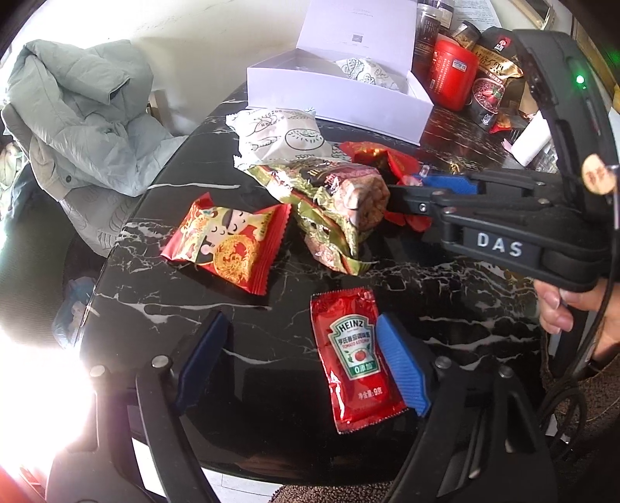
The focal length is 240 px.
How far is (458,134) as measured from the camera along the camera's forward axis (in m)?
0.304

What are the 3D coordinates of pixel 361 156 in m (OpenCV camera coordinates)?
(0.049, -0.077, 0.185)

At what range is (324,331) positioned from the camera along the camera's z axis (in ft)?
0.393

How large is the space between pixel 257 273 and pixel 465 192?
14.7 cm

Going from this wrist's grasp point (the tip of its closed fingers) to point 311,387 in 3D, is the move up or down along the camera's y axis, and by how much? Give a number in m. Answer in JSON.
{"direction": "down", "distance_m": 0.036}

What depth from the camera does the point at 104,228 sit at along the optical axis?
1.481 feet

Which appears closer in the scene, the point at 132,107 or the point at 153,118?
the point at 132,107

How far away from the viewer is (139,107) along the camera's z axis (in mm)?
544

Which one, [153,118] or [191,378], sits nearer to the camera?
[191,378]

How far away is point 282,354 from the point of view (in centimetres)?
11.5

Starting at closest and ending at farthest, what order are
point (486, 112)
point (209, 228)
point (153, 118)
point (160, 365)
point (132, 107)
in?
point (160, 365), point (209, 228), point (486, 112), point (132, 107), point (153, 118)

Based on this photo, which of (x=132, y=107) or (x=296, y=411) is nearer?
(x=296, y=411)

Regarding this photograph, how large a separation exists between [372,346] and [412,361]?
3.5 centimetres

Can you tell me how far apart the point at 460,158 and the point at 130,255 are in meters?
0.374

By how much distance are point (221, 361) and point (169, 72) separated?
0.875 meters

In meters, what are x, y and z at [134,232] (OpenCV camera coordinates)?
(-0.130, -0.012, 0.150)

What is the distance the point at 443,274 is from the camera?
0.488 ft

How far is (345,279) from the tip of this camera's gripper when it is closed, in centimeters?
3.2

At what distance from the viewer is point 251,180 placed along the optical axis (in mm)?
187

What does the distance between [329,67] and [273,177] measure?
1.271ft

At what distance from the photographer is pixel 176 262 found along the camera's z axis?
140 millimetres

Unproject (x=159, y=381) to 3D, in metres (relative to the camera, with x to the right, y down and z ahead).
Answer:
(-0.049, 0.046, 0.061)

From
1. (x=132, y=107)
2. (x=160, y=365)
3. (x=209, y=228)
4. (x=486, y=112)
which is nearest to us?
(x=160, y=365)

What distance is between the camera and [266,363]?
112 mm

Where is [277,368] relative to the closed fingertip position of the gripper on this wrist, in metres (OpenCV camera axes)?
(-0.013, 0.027, -0.020)

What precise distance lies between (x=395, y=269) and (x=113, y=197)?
682 millimetres

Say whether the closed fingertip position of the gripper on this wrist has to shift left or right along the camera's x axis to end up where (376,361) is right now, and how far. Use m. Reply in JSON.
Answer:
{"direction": "right", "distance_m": 0.037}
